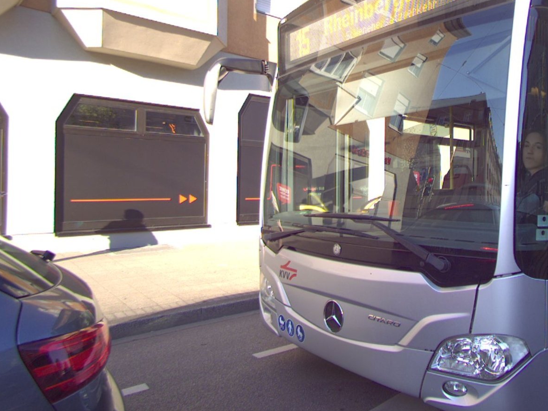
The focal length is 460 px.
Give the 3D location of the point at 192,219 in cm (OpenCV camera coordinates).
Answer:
(-170, 28, 1017)

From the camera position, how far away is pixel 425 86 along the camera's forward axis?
280 centimetres

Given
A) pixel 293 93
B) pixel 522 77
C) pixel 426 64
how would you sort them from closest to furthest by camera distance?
pixel 522 77, pixel 426 64, pixel 293 93

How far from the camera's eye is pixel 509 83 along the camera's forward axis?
7.09 ft

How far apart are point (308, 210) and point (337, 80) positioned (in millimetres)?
1069

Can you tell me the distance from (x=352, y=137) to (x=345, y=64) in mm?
1469

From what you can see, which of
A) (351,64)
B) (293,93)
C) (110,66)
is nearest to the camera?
(351,64)

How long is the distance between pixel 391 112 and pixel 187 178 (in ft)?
24.6

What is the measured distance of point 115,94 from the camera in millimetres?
9076

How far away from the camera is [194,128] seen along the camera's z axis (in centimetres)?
1063

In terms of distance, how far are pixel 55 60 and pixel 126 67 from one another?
47.3 inches

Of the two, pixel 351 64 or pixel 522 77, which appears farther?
pixel 351 64

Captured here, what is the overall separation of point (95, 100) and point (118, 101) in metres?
0.43

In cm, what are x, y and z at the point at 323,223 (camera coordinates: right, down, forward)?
(34, 12, 318)

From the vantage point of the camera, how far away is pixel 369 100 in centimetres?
324

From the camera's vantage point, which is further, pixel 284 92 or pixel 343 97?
pixel 284 92

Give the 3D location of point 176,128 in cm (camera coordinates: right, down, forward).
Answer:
(-228, -177, 1124)

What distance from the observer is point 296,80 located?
3866mm

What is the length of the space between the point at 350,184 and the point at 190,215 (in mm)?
5998

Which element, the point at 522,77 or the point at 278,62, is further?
the point at 278,62

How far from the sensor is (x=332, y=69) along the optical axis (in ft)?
11.0

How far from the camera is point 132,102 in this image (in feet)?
30.5

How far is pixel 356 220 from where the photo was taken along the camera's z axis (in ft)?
9.65
